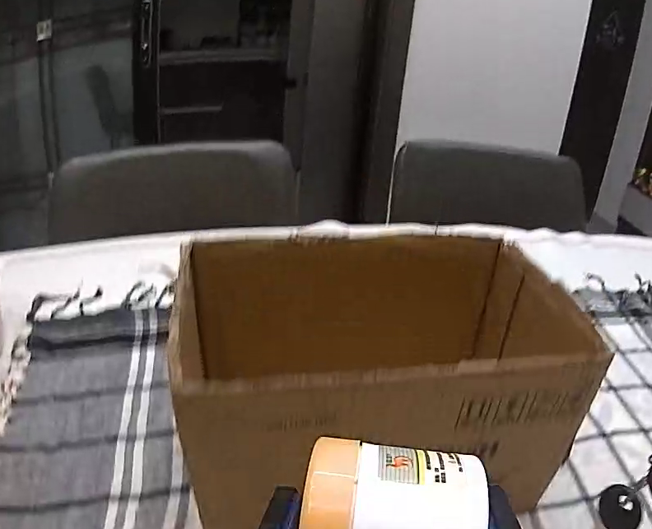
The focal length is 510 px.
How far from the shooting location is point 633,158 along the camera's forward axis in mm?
2592

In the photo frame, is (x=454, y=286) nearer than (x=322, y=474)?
No

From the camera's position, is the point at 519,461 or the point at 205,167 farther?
the point at 205,167

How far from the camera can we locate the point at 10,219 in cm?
154.4

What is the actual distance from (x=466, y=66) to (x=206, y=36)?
2.449 m

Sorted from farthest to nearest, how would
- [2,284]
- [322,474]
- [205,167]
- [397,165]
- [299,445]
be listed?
[397,165] > [205,167] > [2,284] > [299,445] > [322,474]

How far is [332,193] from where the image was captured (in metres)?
1.856

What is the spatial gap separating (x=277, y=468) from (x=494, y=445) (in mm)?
119

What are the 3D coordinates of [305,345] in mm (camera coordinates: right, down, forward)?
(-15, 61, 380)

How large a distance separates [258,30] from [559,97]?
2.430 meters

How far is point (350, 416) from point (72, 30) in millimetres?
1573

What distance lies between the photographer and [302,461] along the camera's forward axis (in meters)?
0.235

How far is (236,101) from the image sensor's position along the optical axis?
10.635 ft

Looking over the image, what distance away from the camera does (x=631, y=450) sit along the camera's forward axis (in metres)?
0.366

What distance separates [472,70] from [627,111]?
5.980ft

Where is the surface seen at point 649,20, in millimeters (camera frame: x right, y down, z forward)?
(1810, -1585, 2323)

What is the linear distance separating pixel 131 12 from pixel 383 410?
151.6cm

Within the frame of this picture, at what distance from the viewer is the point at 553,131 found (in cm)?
159.4

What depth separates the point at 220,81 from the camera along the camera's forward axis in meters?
3.170

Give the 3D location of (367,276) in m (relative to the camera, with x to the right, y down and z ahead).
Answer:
(0.029, 0.009, 0.360)

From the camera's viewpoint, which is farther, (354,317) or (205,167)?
(205,167)

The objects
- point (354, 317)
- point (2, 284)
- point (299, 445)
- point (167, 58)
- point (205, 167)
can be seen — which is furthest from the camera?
point (167, 58)

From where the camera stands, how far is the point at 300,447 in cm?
22.8
